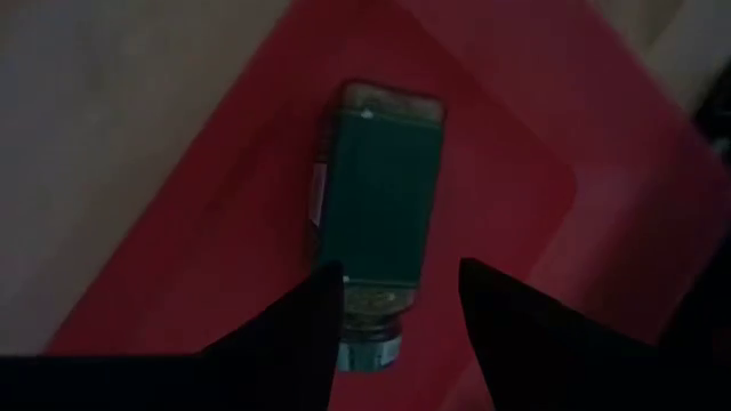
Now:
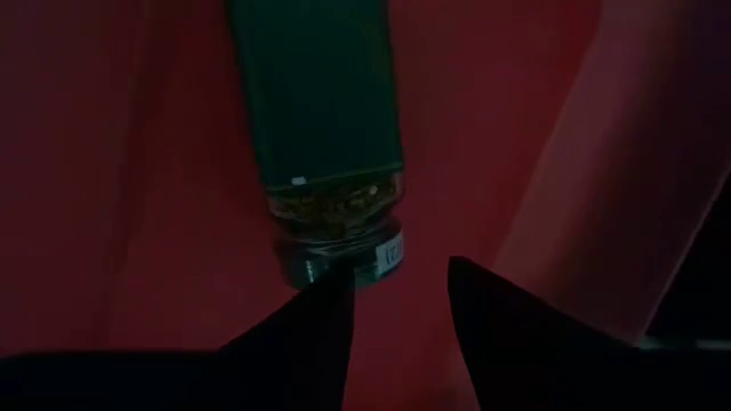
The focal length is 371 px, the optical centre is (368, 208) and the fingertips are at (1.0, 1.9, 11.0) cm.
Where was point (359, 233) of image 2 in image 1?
[372, 327]
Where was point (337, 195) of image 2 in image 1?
[365, 294]
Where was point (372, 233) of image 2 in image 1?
[382, 330]
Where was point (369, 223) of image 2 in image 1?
[382, 321]
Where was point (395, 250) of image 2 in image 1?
[394, 348]
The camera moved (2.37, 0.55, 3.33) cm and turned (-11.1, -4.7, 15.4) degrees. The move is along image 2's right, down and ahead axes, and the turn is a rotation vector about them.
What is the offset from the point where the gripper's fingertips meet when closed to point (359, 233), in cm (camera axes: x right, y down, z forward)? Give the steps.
Match in image 1: (372, 327)
Lens distortion: small
Without the rotation = (372, 327) rotated by (11.1, 4.7, -15.4) degrees = (423, 244)
Shift in x = 423 - 359 = 64 px
Pixels from centre = 423 - 368 = 55 px
Depth = (focal length * move right - pixels from centre * move ahead) / shift = (371 * 2.37 - 55 * 3.33) / 64 = (879.27 - 183.15) / 64 = 696.12 / 64 = 10.9 cm
Right of the camera = (x - centre x) * depth / focal length = (359 - 368) * 10.9 / 371 = -0.3 cm
Down from the camera = (y - centre y) * depth / focal length = (233 - 208) * 10.9 / 371 = 0.7 cm
From the fingertips = (right, down, depth) - fingertips = (-0.3, 0.7, 10.9) - (1.0, 1.9, 11.0) = (-1.3, -1.2, -0.1) cm
Would closing now pinch that exact spot? maybe
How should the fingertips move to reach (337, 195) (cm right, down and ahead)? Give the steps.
Match in image 1: (365, 294)
Lens distortion: small
Without the rotation = (365, 294) rotated by (11.1, 4.7, -15.4) degrees = (408, 215)
Shift in x = 408 - 337 = 71 px
Pixels from centre = 408 - 368 = 40 px
Depth = (focal length * move right - pixels from centre * move ahead) / shift = (371 * 2.37 - 40 * 3.33) / 71 = (879.27 - 133.2) / 71 = 746.07 / 71 = 10.5 cm
Right of the camera = (x - centre x) * depth / focal length = (337 - 368) * 10.5 / 371 = -0.9 cm
Down from the camera = (y - centre y) * depth / focal length = (195 - 208) * 10.5 / 371 = -0.4 cm
From the fingertips = (right, down, depth) - fingertips = (-0.9, -0.4, 10.5) - (1.0, 1.9, 11.0) = (-1.9, -2.3, -0.5) cm
Would closing now pinch that exact spot? no
